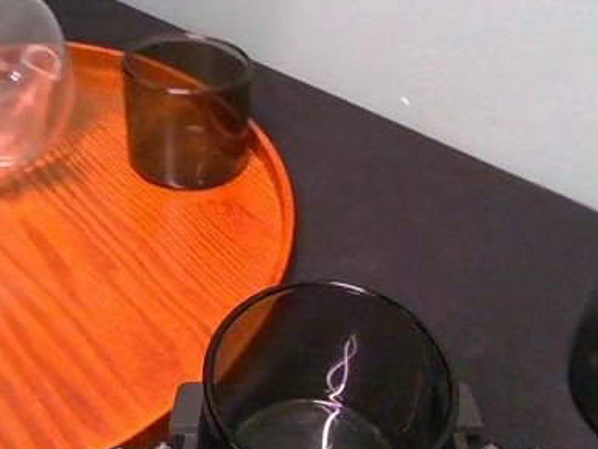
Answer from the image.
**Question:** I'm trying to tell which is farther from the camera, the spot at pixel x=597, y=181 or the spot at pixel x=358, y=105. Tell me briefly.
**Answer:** The spot at pixel x=358, y=105 is deeper.

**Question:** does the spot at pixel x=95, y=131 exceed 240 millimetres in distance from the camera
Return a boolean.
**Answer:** True

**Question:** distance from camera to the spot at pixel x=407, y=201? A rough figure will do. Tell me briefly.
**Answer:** The spot at pixel x=407, y=201 sits about 358 millimetres away.

